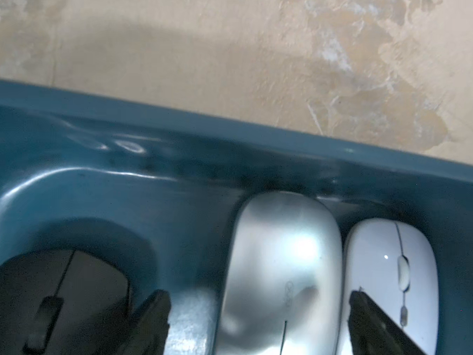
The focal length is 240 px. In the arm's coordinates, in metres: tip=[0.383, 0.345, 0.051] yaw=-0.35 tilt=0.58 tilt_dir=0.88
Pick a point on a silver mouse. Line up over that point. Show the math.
Silver mouse: pixel (281, 303)
Going straight down, the gripper lands at: (258, 300)
Offset right in the image ≈ 0.010 m
Offset up in the image ≈ -0.002 m
Image right, in the arm's axes = (cos(yaw), sin(yaw)) = (cos(-0.35), sin(-0.35)) = (0.939, -0.343)
Image up, in the arm's axes = (-sin(yaw), cos(yaw)) = (0.343, 0.939)
Move = offset right * image right + offset up * image up = 0.010 * (0.939, -0.343) + (-0.002) * (0.343, 0.939) = (0.009, -0.005) m
Target = tip + move = (0.383, 0.345) + (0.009, -0.005) = (0.392, 0.340) m
Length of the move = sqrt(0.009^2 + (-0.005)^2) = 0.010 m
Lined up already (within 0.02 m)? 0.010 < 0.02, so yes
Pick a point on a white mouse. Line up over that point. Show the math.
White mouse: pixel (391, 265)
Going straight down, the gripper lands at: (258, 300)
Offset right in the image ≈ 0.069 m
Offset up in the image ≈ 0.009 m
Image right, in the arm's axes = (cos(yaw), sin(yaw)) = (cos(-0.35), sin(-0.35)) = (0.939, -0.343)
Image up, in the arm's axes = (-sin(yaw), cos(yaw)) = (0.343, 0.939)
Move = offset right * image right + offset up * image up = 0.069 * (0.939, -0.343) + 0.009 * (0.343, 0.939) = (0.068, -0.015) m
Target = tip + move = (0.383, 0.345) + (0.068, -0.015) = (0.451, 0.330) m
Length of the move = sqrt(0.068^2 + (-0.015)^2) = 0.070 m
Lined up already (within 0.02 m)? 0.070 >= 0.02, so no
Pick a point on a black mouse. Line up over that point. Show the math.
Black mouse: pixel (51, 306)
Going straight down, the gripper lands at: (258, 300)
Offset right in the image ≈ -0.079 m
Offset up in the image ≈ 0.003 m
Image right, in the arm's axes = (cos(yaw), sin(yaw)) = (cos(-0.35), sin(-0.35)) = (0.939, -0.343)
Image up, in the arm's axes = (-sin(yaw), cos(yaw)) = (0.343, 0.939)
Move = offset right * image right + offset up * image up = -0.079 * (0.939, -0.343) + 0.003 * (0.343, 0.939) = (-0.073, 0.030) m
Target = tip + move = (0.383, 0.345) + (-0.073, 0.030) = (0.310, 0.375) m
Length of the move = sqrt((-0.073)^2 + 0.030^2) = 0.079 m
Lined up already (within 0.02 m)? 0.079 >= 0.02, so no
